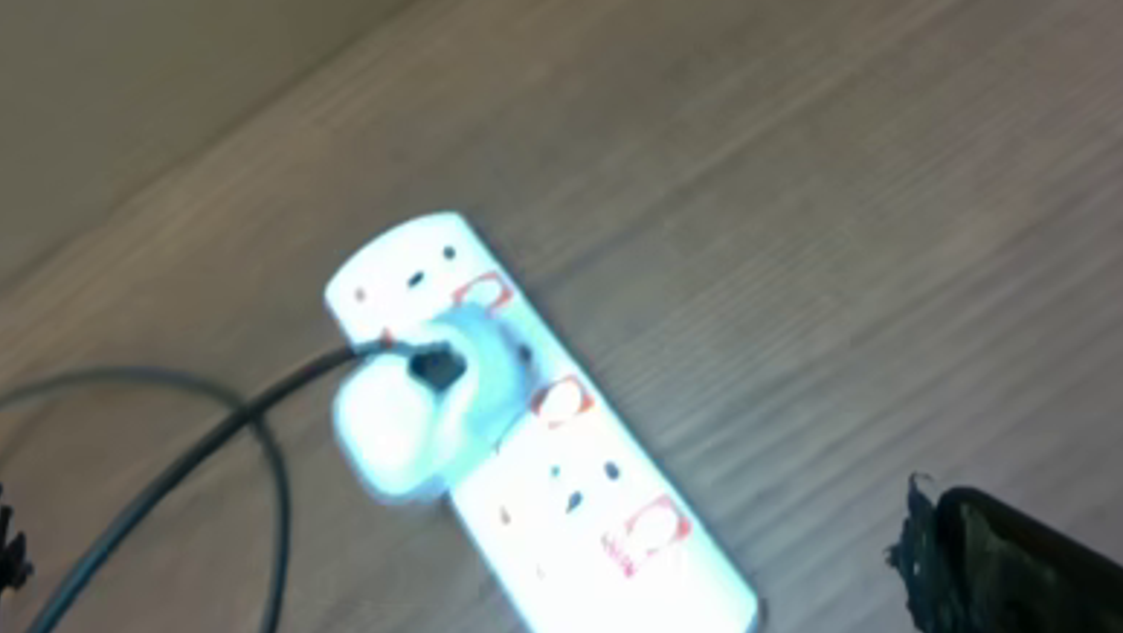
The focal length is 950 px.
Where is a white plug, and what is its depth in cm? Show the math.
Pixel: (430, 405)
Edges: (356, 469), (509, 340)
Size in pixels = sqrt((509 - 356)^2 + (469 - 340)^2) = 200 px
True size ≈ 7.1 cm
Depth = focal length * true size / size in pixels = 950 * 7.1 / 200 = 33.7 cm
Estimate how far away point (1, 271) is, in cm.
48.6
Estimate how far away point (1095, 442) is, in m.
0.304
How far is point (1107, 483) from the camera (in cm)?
29.8
